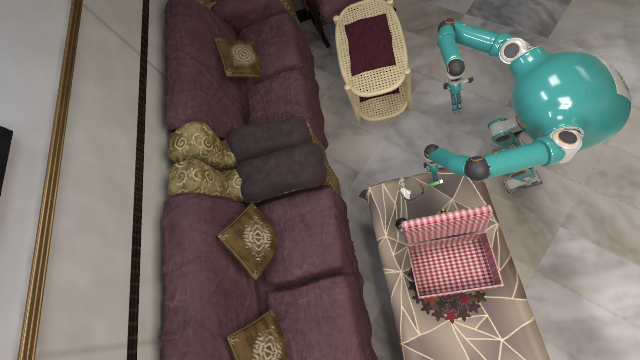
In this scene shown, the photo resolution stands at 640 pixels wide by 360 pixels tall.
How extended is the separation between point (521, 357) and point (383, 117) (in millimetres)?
1565

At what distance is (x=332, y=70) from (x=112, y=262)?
81.75 inches

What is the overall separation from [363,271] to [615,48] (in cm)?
217.5

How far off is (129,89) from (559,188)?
8.164 ft

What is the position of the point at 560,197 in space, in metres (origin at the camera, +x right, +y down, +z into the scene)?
(1.421, 0.103, 2.072)

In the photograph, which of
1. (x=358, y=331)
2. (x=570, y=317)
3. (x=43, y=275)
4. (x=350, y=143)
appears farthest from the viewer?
(x=350, y=143)

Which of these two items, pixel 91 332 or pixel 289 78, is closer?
pixel 91 332

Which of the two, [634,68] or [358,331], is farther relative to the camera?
[634,68]

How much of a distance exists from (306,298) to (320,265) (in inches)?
7.17

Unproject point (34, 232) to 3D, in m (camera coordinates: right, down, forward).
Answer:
(-0.964, 0.177, 1.184)

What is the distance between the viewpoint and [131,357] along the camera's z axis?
1.422 m

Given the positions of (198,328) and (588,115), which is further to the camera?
(198,328)

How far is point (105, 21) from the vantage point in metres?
1.780

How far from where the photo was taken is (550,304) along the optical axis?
191.3cm

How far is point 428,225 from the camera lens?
4.700 ft

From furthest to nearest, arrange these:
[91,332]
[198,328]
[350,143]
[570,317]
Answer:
1. [350,143]
2. [570,317]
3. [198,328]
4. [91,332]

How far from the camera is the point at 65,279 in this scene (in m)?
1.240

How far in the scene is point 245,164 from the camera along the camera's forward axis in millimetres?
1994

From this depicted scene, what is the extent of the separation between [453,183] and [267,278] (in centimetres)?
113.0

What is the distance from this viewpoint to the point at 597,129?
4.447 feet

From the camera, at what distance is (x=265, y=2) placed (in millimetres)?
2467

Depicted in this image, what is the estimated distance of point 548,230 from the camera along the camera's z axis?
2.032 metres

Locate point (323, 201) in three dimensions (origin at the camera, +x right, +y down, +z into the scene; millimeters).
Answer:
(20, 122, 1987)
